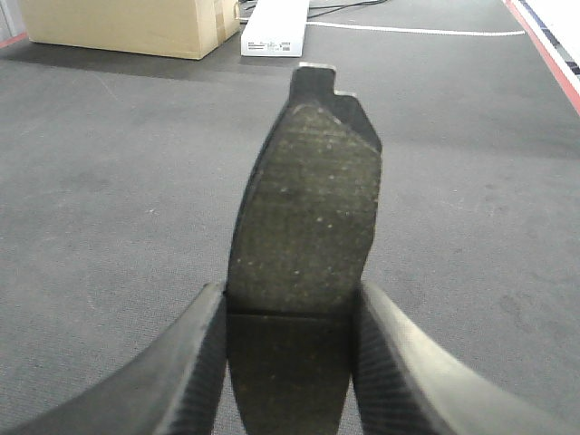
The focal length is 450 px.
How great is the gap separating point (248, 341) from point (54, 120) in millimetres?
773

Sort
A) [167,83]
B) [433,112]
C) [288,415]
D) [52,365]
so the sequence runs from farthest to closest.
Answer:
[167,83] > [433,112] > [52,365] > [288,415]

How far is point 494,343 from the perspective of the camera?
404mm

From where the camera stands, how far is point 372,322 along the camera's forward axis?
97 millimetres

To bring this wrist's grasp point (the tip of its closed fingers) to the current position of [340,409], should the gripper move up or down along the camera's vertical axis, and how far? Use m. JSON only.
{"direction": "down", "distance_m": 0.030}

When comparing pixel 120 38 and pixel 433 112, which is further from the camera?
pixel 120 38

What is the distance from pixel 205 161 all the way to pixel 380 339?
58.9 cm

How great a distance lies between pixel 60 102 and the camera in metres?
0.824

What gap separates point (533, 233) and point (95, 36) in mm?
978

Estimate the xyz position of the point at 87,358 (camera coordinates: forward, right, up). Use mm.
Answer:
(393, -176, -135)

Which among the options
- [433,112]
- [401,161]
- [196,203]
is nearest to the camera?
[196,203]

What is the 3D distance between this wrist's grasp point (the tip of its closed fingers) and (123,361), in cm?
32.3

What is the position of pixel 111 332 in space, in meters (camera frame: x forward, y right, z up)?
(0.414, -0.163, -0.118)

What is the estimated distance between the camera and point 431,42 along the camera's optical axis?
1101 mm

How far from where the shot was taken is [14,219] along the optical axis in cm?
54.8

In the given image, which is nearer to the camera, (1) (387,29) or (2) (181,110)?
(2) (181,110)

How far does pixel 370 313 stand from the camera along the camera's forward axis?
10.0 cm

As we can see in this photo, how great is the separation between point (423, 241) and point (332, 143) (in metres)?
0.430

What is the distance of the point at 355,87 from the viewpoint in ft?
2.886

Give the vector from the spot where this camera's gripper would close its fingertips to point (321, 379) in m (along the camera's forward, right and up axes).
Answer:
(0.007, 0.009, -0.020)

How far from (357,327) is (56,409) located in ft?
0.222

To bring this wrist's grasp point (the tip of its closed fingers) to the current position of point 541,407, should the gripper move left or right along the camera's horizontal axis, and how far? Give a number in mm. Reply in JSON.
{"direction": "right", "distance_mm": 197}

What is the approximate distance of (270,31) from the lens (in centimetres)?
102.5

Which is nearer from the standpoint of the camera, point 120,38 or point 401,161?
point 401,161

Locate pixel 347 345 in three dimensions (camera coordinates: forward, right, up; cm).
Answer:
(12.2, 1.6, -3.9)

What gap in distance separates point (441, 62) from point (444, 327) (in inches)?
28.81

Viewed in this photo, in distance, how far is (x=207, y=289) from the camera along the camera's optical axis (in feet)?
0.362
